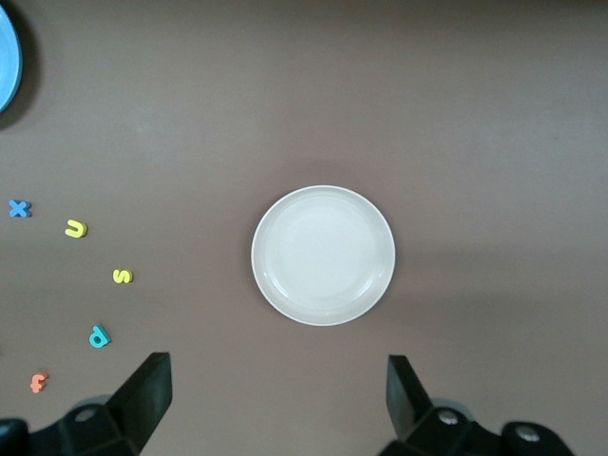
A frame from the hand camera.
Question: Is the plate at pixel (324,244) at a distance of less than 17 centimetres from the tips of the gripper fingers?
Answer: no

